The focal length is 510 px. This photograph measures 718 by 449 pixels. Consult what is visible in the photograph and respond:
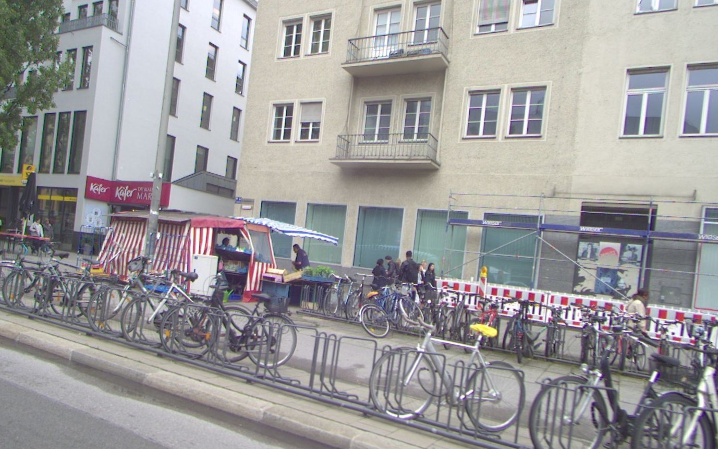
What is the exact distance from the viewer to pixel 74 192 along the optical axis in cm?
2880

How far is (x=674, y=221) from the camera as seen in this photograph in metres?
17.3

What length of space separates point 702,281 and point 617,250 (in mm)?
2611

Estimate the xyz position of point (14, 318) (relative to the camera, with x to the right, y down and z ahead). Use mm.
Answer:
(-5092, 1322, 7073)

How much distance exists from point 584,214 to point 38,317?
58.8ft

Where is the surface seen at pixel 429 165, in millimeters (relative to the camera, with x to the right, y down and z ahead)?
(2654, -2169, 20318)

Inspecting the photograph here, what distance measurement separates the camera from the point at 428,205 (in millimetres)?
20850

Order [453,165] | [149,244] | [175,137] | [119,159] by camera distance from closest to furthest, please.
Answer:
[149,244], [453,165], [119,159], [175,137]

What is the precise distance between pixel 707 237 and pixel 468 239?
714 centimetres

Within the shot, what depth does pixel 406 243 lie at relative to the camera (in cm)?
2106

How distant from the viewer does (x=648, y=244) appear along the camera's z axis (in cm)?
1665

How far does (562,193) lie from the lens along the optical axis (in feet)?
61.7

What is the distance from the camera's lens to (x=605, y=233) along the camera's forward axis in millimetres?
17195

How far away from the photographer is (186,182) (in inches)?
1201

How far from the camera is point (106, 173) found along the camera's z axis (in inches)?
1132

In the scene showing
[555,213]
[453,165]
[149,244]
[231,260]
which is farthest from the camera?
[453,165]

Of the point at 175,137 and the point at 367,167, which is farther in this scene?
the point at 175,137

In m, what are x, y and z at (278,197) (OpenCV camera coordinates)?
(-3.84, -1.20, 24.06)

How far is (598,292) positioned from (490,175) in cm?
538

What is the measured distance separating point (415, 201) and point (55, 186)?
846 inches

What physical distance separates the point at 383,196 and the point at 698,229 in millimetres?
10583

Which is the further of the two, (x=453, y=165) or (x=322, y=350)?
(x=453, y=165)

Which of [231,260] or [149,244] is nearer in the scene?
[149,244]
